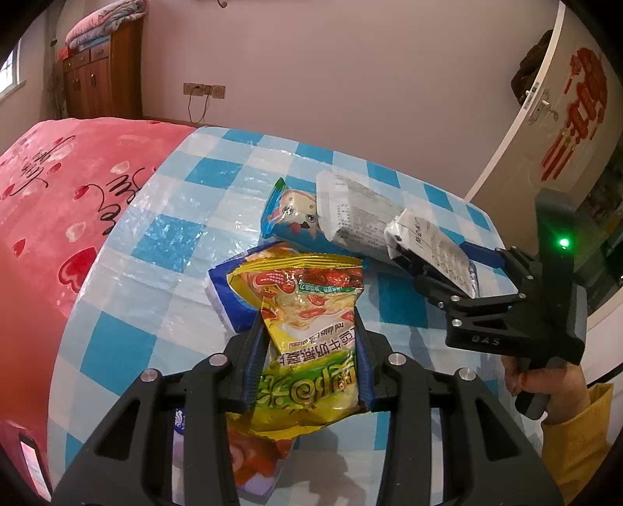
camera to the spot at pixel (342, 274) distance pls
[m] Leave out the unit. 0.13
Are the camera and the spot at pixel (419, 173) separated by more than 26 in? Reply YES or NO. YES
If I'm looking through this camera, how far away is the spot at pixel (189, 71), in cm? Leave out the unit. 108
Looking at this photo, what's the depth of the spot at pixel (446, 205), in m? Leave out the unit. 0.37
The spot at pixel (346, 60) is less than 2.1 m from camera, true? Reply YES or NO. YES
